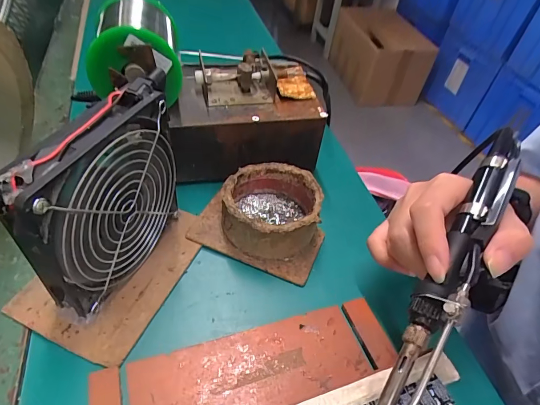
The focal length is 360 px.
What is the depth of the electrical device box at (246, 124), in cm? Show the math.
Edges: (168, 115), (329, 115)
True span ≈ 16.2 cm
Span in the image = 329 - 168 = 161 px
Distance = focal length × true span / span in the image = 360 × 16.2 / 161 = 36.2 cm
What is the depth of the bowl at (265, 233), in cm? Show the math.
Edges: (221, 207), (321, 207)
True span ≈ 8.7 cm
Span in the image = 321 - 221 = 100 px
Distance = focal length × true span / span in the image = 360 × 8.7 / 100 = 31.3 cm
